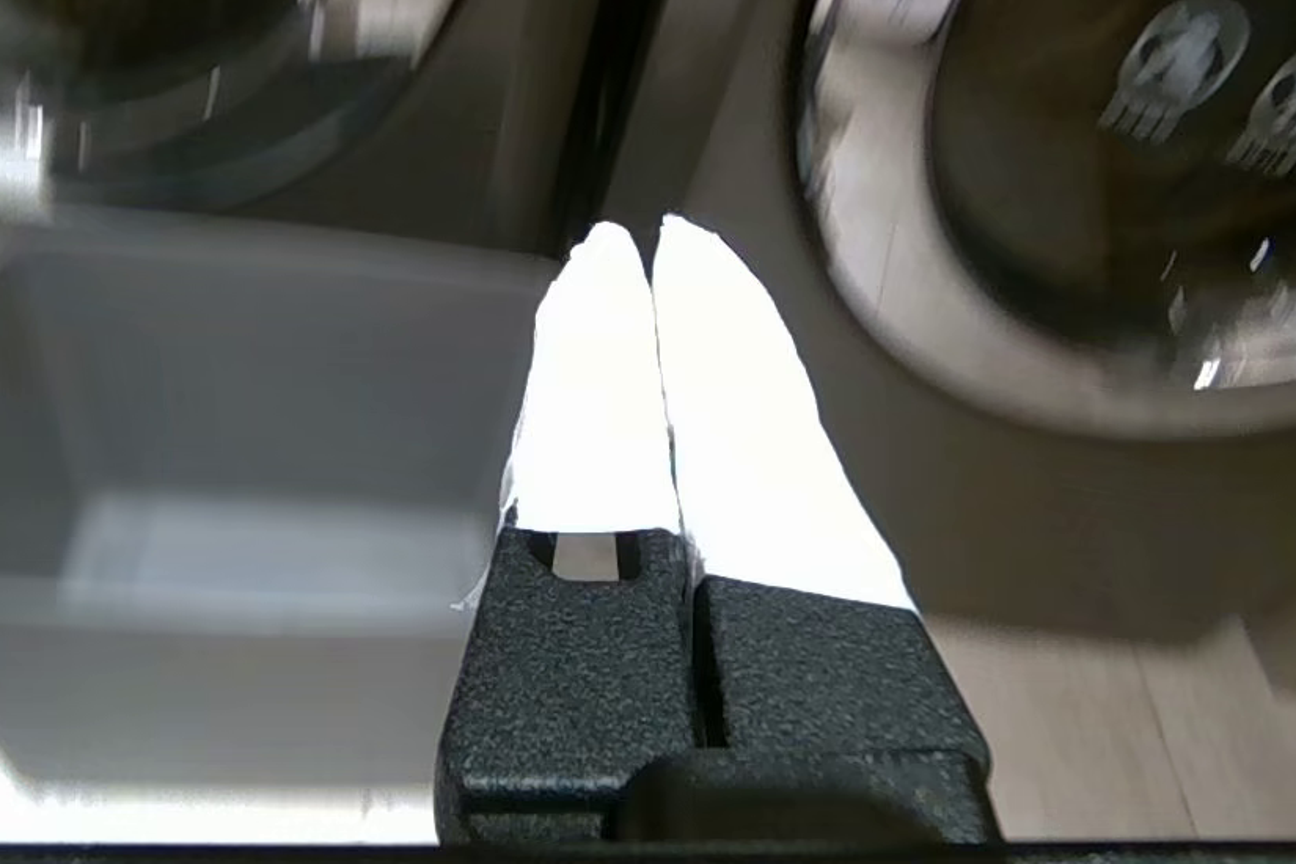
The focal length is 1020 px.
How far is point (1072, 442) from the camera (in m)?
0.732
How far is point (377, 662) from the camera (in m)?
0.551
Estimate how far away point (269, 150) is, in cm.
61.9
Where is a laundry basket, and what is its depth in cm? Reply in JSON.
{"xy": [181, 487], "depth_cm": 83.2}
